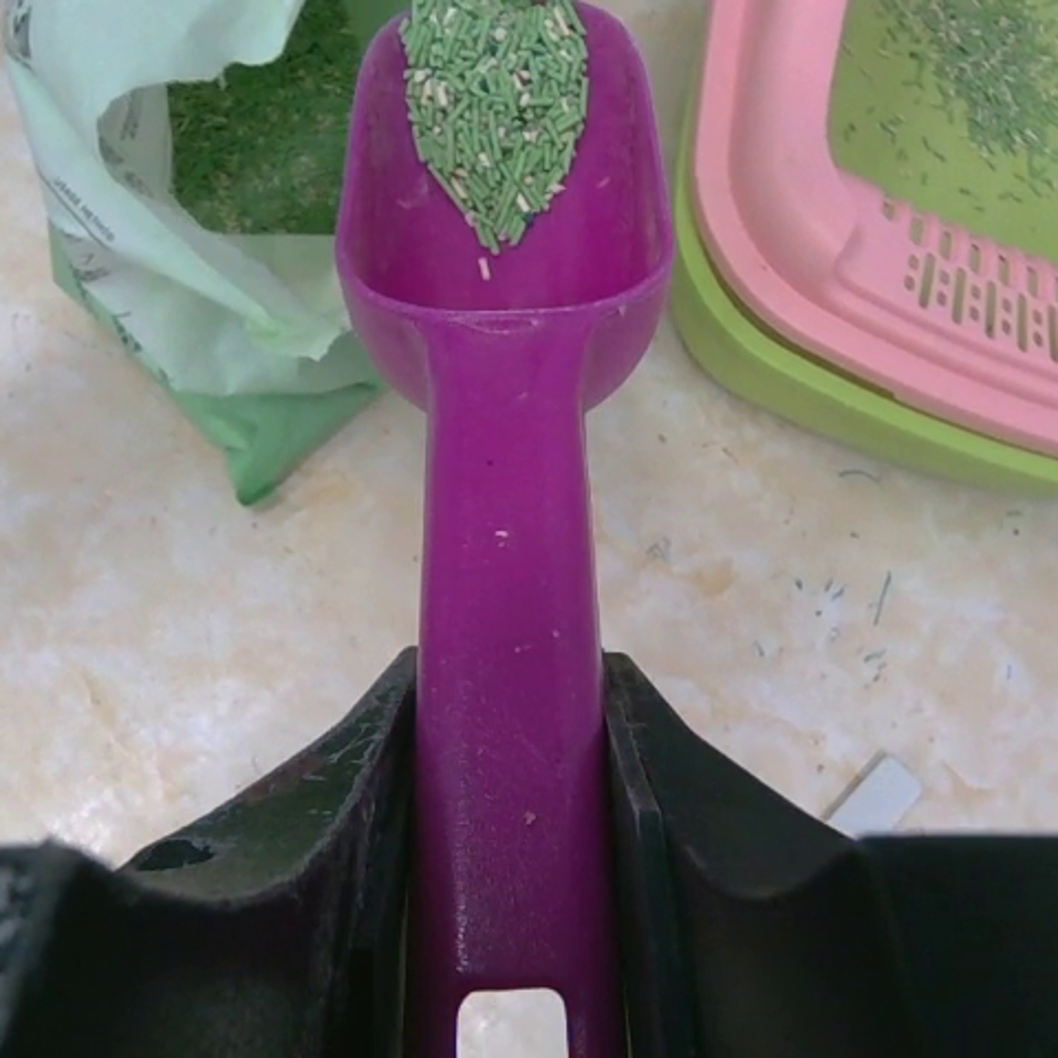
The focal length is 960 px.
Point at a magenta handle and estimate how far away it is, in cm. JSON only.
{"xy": [512, 887], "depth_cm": 10.2}
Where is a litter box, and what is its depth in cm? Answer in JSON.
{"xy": [1045, 225], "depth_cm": 46.9}
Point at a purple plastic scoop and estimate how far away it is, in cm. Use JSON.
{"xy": [505, 351], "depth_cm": 13.6}
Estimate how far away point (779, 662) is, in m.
0.395
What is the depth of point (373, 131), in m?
0.168
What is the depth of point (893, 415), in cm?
33.8
